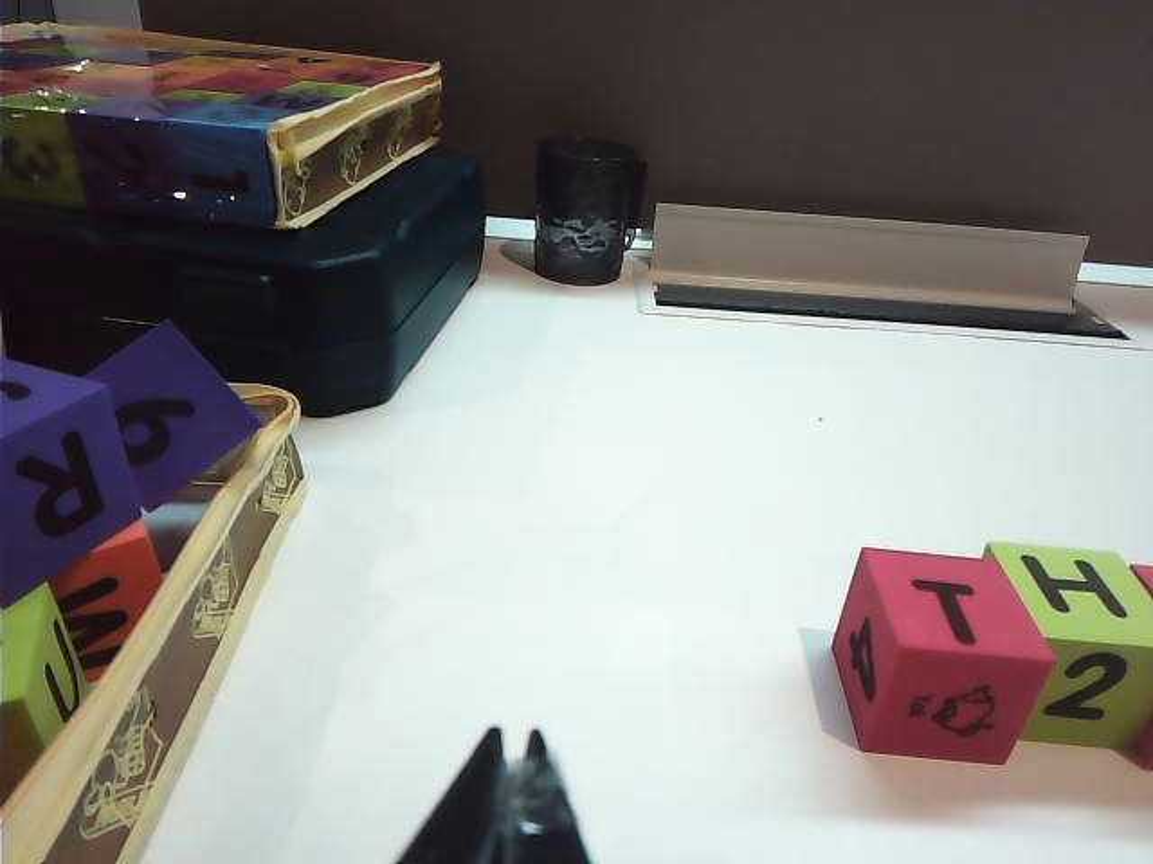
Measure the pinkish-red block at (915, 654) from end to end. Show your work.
Actual span ≈ 7.7 cm
Edges: (833, 647), (1052, 666)
Span in pixels = √((1052 - 833)² + (666 - 647)²) = 220 px
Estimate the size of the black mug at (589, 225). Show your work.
Actual span ≈ 11.2 cm
Edges: (588, 284), (592, 140)
Span in pixels = √((592 - 588)² + (284 - 140)²) = 144 px
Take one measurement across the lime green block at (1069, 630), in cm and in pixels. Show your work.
Actual span ≈ 6.9 cm
Edges: (1069, 549), (1069, 742)
Span in pixels = 742 - 549 = 193 px
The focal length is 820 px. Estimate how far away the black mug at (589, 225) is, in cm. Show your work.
Distance from the camera = focal length × actual span / span in pixels = 820 × 11.2 / 144 = 63.8 cm
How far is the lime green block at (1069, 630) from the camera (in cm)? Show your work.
Distance from the camera = focal length × actual span / span in pixels = 820 × 6.9 / 193 = 29.3 cm
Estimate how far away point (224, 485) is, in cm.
33.4
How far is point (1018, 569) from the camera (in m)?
0.297
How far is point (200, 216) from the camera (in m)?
0.421
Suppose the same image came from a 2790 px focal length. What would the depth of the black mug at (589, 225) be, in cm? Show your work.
Distance from the camera = focal length × actual span / span in pixels = 2790 × 11.2 / 144 = 217.0 cm
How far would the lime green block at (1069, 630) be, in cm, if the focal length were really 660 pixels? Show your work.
Distance from the camera = focal length × actual span / span in pixels = 660 × 6.9 / 193 = 23.6 cm
